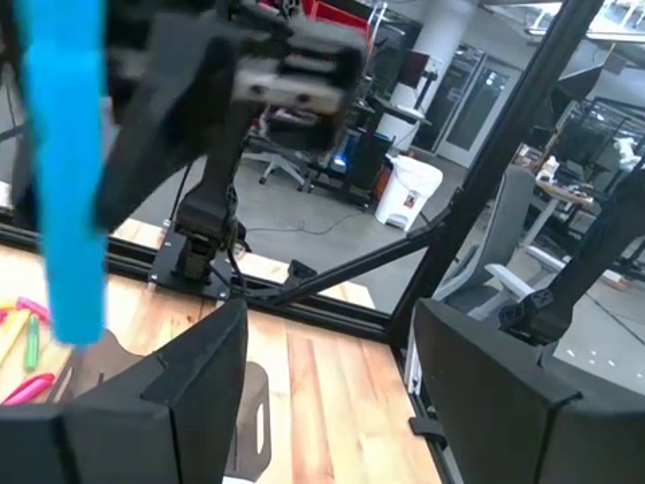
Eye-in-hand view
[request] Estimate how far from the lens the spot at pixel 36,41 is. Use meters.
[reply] 0.097 m
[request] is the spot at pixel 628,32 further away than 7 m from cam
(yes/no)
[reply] no
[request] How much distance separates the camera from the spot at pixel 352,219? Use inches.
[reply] 151.6 in
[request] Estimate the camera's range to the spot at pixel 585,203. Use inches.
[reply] 184.7 in
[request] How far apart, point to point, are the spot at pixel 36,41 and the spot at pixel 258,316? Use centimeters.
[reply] 61.6 cm
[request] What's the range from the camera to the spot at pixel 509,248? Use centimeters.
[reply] 185.7 cm
